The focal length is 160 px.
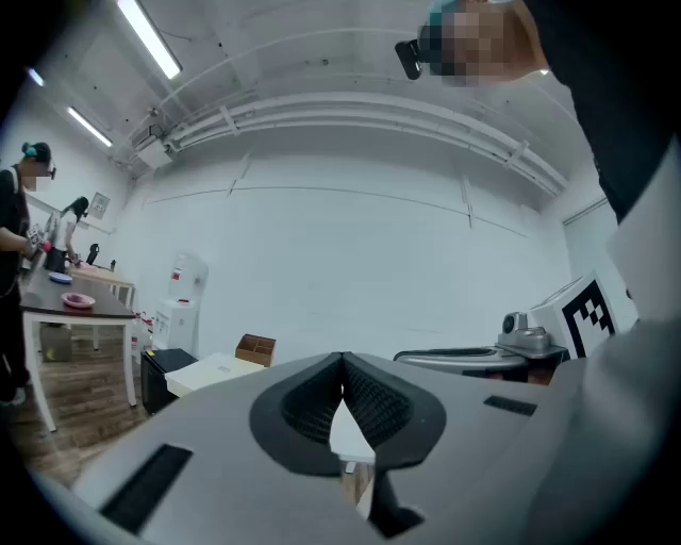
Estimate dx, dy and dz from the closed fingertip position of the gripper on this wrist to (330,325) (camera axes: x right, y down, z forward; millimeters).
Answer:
(-81, 334, 1043)

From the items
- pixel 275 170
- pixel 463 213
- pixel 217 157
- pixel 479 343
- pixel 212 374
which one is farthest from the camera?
pixel 217 157

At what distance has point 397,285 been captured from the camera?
1180 millimetres

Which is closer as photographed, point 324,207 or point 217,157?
point 324,207

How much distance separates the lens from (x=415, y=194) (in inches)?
52.51

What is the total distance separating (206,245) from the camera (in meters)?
1.38

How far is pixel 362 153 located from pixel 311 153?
560 mm

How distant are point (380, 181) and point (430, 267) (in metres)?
0.92

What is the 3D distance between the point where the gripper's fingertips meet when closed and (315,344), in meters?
1.14

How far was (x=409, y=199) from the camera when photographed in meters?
1.32

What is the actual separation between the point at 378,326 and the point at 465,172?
191.2 cm

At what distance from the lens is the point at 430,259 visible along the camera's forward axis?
1.20 m

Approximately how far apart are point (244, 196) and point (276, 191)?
379 millimetres

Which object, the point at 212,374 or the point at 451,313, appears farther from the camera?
the point at 451,313

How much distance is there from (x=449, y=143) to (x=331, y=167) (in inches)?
46.18

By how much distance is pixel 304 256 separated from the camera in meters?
1.27

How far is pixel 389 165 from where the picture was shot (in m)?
1.43

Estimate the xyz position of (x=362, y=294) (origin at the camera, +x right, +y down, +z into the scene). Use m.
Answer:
(0.165, 0.160, 1.185)

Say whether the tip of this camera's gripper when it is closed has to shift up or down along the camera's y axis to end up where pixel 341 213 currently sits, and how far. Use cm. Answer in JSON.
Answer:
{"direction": "up", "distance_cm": 56.7}

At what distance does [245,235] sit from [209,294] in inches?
26.01

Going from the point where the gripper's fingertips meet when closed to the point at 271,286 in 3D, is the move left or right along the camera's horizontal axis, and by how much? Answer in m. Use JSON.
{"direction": "left", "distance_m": 0.562}

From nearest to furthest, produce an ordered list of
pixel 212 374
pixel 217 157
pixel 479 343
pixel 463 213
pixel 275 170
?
pixel 212 374, pixel 479 343, pixel 463 213, pixel 275 170, pixel 217 157

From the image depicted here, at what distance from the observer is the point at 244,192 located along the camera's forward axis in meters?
1.48

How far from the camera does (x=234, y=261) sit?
131.3 centimetres

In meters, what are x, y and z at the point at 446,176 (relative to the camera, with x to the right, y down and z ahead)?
(1.124, -1.029, 1.369)

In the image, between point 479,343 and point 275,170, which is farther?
point 275,170

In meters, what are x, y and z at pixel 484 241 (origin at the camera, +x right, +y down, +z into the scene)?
(1.361, -0.301, 1.199)
